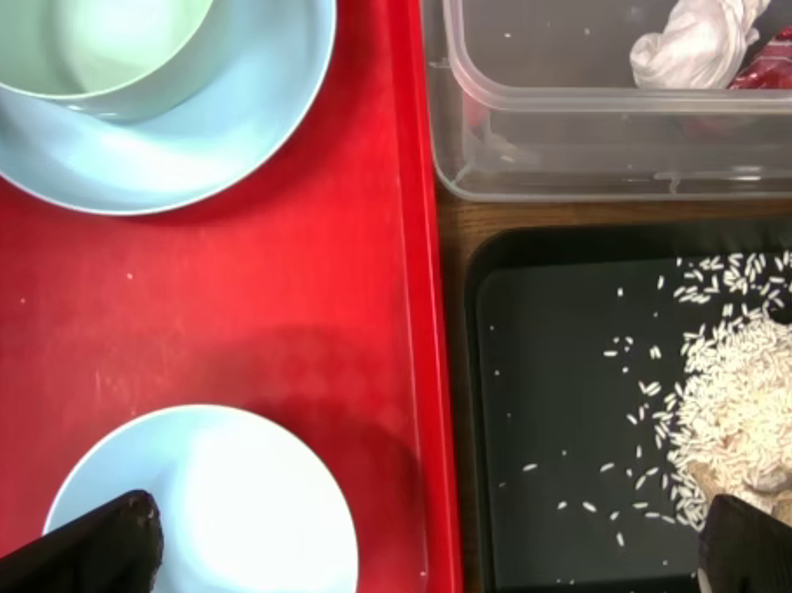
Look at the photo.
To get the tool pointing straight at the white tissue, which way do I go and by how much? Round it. right 4 inches / up 3 inches
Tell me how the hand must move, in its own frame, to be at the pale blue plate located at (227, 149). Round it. left 4 inches / up 1 inch / forward 8 inches
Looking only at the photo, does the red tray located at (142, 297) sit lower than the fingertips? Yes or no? no
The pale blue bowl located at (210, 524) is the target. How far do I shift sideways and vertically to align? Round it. left 4 inches / down 5 inches
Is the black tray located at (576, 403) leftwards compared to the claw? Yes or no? no
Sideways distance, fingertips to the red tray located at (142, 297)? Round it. left 5 inches
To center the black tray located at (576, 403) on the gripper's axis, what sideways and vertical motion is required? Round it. right 3 inches / down 3 inches
